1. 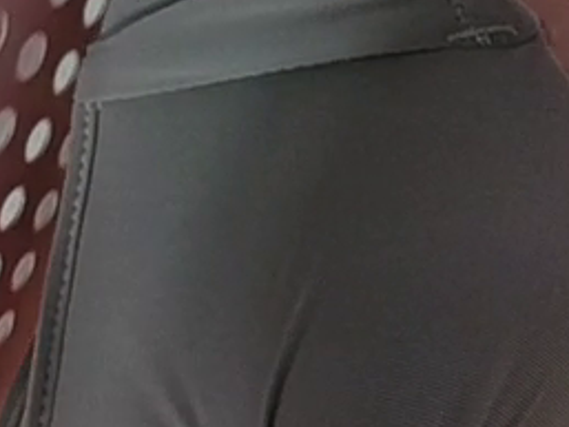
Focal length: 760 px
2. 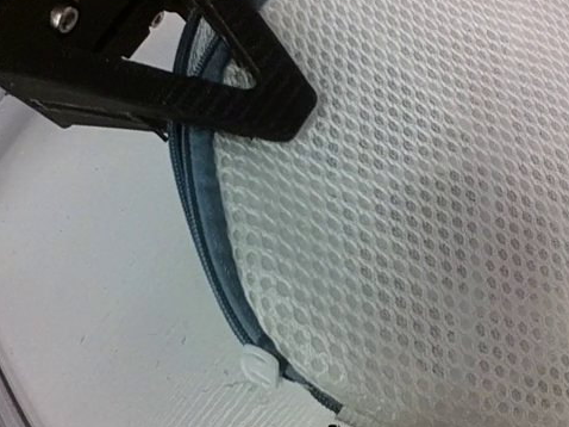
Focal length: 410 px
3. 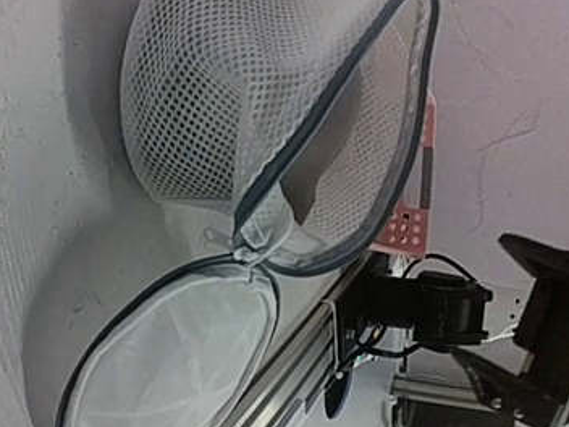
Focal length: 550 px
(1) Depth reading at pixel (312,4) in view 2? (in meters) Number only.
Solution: 0.103
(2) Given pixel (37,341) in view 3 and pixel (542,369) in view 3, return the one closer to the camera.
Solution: pixel (37,341) in view 3
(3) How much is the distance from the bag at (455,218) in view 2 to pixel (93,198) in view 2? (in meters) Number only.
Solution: 0.278
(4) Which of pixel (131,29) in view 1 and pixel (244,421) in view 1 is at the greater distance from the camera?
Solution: pixel (131,29) in view 1
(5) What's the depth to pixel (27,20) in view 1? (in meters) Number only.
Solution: 0.127
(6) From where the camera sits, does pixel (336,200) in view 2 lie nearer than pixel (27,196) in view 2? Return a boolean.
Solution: true
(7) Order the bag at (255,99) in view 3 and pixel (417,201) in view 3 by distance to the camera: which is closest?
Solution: bag at (255,99) in view 3
